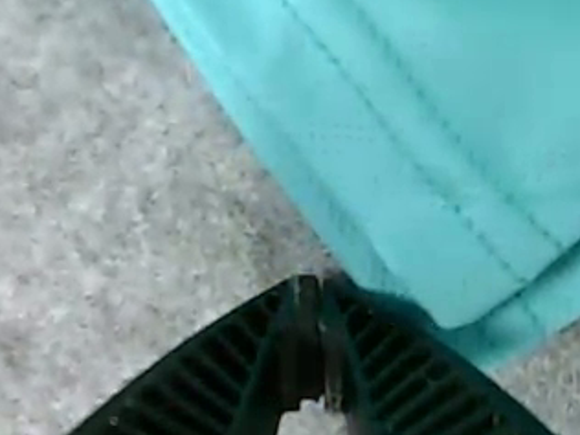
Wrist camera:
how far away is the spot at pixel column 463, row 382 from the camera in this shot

I'd say 0.101 m.

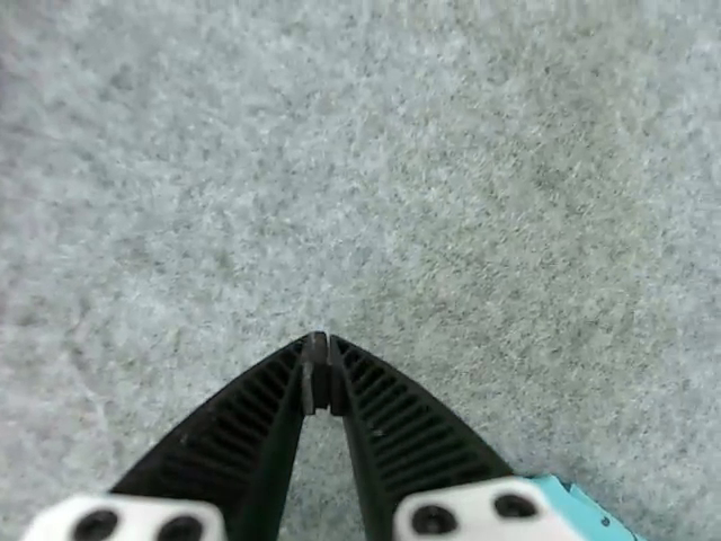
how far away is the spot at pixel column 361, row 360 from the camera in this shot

I'd say 0.116 m.

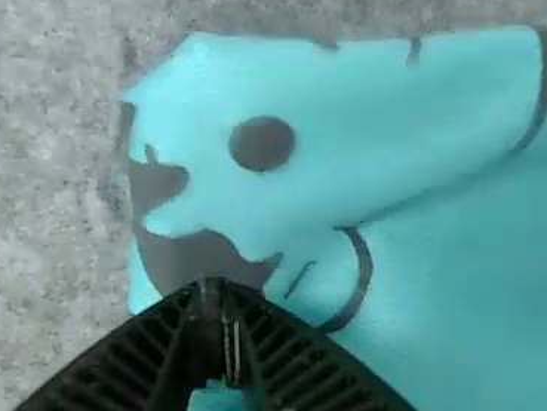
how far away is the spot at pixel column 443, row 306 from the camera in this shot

I'd say 0.143 m.

